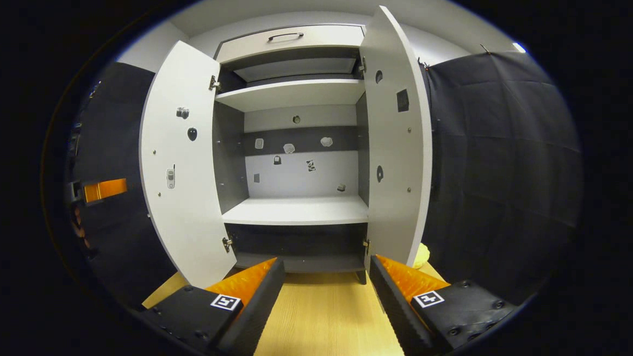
distance from camera to the spot at <262, 189>? [cm] No need to be exact. Format: JSON
Answer:
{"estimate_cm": 78}
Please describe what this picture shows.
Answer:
A fisheye view shows a two-fingered gripper with square markers facing an open white cabinet with shelves and stickers, with dark fabric hanging on either side.
Range to the spot at <445, 228>? [cm] No need to be exact. Format: JSON
Answer:
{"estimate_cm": 81}
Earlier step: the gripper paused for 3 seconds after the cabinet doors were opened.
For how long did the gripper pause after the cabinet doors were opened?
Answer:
3 seconds
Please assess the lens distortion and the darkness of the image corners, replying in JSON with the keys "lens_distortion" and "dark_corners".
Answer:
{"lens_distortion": "strong fisheye", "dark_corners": true}
how far away is the spot at <430, 126> from the camera in this shot
[cm] No need to be exact. Format: JSON
Answer:
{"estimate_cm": 18}
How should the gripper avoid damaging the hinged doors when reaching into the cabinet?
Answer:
Keep the gripper centred between the open doors and move in slowly so that it does not strike them or their hinges.
Give the depth of the grey double-door shoe cabinet near <296, 210> relative to the camera. [cm] No need to be exact. Format: JSON
Answer:
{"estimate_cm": 58}
